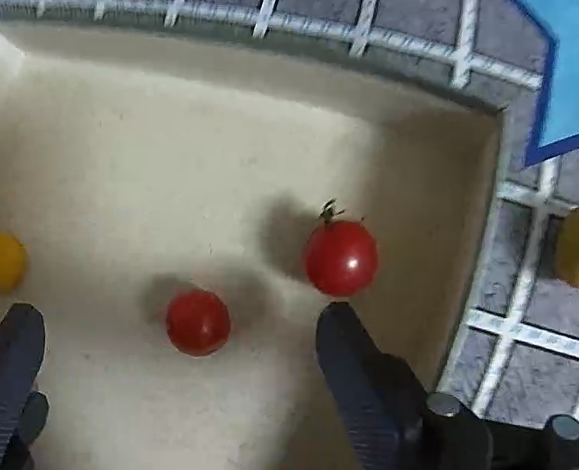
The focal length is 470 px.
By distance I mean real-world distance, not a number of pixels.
- est. distance the spot at pixel x=155, y=253 to the spot at pixel x=272, y=135: 5.8 centimeters
- estimated depth of the spot at pixel x=272, y=135: 16.0 centimeters
- lens-to-spot at pixel x=424, y=42 distance: 15.7 centimeters
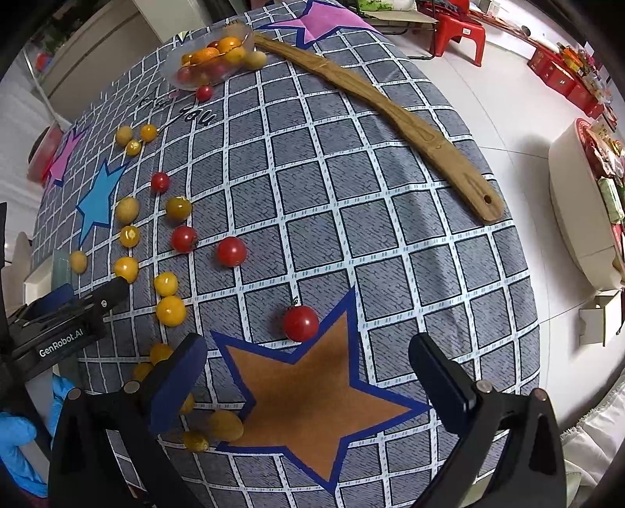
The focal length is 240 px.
- est. distance the spot at pixel x=279, y=406 to the spot at pixel x=329, y=346: 5.7 centimeters
- estimated depth of the spot at pixel x=411, y=264: 15.3 centimeters
- lens-to-spot at pixel x=279, y=406 distance: 14.7 centimeters
